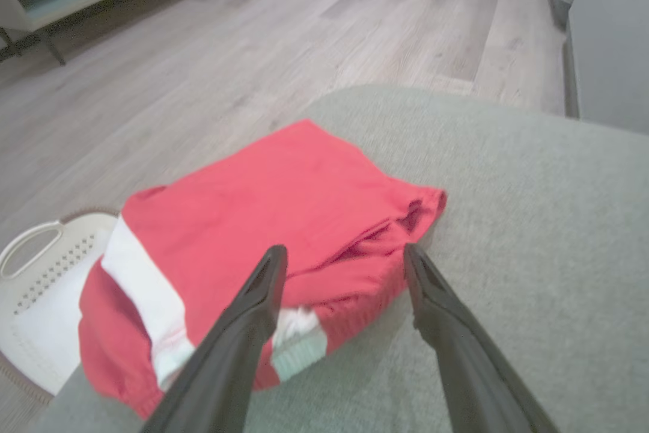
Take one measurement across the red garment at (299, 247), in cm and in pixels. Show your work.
Physical span ~ 20.4 cm
Edge pixels: (79, 344), (436, 188)
Span in pixels = sqrt((436 - 79)**2 + (344 - 188)**2) = 390 px
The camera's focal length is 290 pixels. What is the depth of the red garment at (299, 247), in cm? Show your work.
Depth = focal length * physical span / span in pixels = 290 * 20.4 / 390 = 15.2 cm
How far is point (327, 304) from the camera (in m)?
0.113
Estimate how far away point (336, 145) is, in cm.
20.2
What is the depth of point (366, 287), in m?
0.116
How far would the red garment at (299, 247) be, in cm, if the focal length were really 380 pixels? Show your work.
Depth = focal length * physical span / span in pixels = 380 * 20.4 / 390 = 19.9 cm
